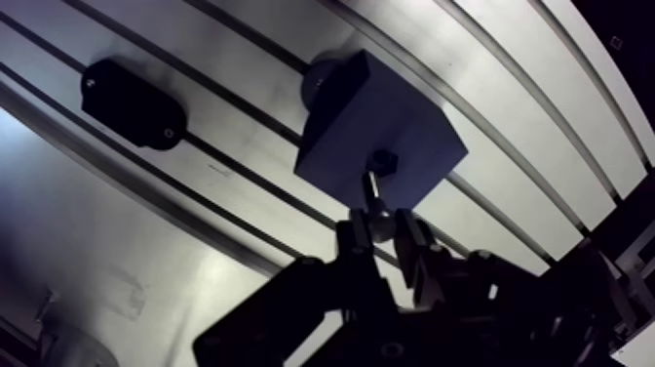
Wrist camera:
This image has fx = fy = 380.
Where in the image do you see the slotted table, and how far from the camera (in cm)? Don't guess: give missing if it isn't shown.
(506, 87), 25 cm
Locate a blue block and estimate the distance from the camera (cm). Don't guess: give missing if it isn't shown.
(351, 111), 20 cm
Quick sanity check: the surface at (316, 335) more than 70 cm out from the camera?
nope
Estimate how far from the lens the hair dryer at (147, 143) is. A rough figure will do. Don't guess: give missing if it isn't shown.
missing
